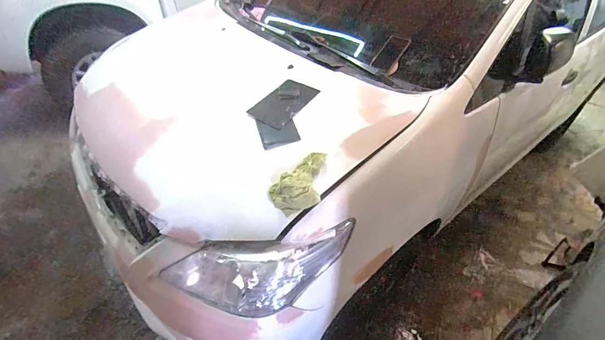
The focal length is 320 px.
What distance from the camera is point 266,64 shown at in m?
1.246

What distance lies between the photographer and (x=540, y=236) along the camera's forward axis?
2268mm

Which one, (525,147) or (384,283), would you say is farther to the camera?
(525,147)

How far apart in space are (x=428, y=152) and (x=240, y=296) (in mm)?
750

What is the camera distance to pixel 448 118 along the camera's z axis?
1.084 meters

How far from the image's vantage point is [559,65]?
127.5 centimetres

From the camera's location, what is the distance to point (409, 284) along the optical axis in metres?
1.685

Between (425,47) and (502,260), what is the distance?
5.173 feet

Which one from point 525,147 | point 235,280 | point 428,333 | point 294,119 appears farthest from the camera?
point 525,147

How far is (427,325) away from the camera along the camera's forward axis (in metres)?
1.630

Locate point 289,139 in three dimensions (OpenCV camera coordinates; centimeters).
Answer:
(-4.0, -9.2, 95.5)

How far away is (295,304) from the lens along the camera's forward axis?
0.913 meters

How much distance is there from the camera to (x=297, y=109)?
1041 mm

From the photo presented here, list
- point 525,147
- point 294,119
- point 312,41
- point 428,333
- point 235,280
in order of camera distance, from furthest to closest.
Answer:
point 525,147 > point 428,333 > point 312,41 > point 294,119 > point 235,280

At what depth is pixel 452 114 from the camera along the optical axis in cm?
108.8

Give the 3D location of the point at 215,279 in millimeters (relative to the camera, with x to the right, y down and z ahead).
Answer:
(-244, 308, 897)

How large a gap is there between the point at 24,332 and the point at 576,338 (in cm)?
200.2

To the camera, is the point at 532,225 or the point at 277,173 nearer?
the point at 277,173

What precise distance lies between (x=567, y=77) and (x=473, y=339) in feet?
4.830

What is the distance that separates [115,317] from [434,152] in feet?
5.230

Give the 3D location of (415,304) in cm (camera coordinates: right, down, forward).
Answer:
(58.8, 69.6, 166.2)

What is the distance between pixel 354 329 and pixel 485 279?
968mm
